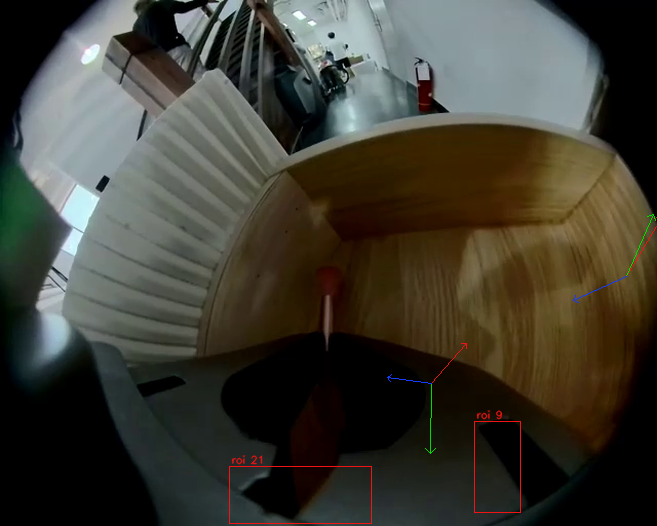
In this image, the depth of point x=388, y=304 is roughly 127mm.
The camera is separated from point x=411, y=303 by 118mm.
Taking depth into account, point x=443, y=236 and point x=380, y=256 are 62mm apart.
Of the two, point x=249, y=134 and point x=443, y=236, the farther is point x=443, y=236.
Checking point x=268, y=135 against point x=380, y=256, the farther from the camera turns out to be point x=380, y=256.
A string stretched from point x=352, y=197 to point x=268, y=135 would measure 71mm.
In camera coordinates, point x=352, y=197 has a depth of 107mm.
